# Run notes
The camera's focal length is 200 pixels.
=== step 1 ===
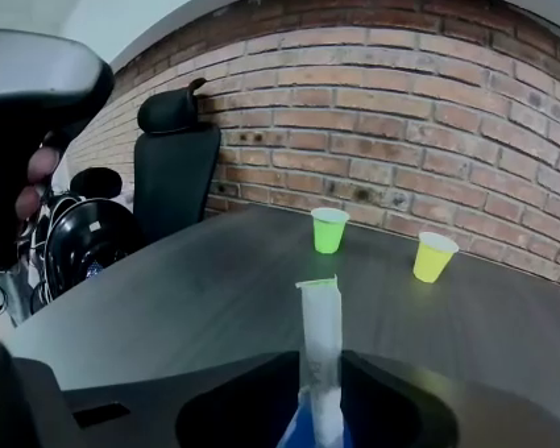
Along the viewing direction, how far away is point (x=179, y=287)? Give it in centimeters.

27.9 cm

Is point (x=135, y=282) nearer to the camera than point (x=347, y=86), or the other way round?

Point (x=135, y=282)

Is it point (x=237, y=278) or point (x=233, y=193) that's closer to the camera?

Point (x=237, y=278)

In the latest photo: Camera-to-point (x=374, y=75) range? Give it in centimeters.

38.2 cm

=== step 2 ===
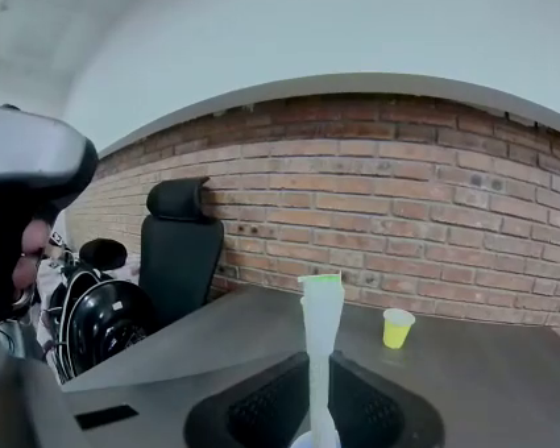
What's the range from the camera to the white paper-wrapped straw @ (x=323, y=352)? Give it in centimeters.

9.2 cm

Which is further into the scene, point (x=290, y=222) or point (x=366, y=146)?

Point (x=290, y=222)

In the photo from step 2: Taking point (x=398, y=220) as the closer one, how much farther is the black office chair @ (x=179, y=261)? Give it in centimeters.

19.6 cm

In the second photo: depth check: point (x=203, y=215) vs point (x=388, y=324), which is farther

Point (x=203, y=215)

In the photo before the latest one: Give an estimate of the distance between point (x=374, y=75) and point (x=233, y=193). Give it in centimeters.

53.7 cm

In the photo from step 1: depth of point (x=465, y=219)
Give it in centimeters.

35.2 cm

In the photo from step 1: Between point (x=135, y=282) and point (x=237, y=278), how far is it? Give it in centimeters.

17.2 cm

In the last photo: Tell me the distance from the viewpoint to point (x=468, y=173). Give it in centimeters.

40.3 cm

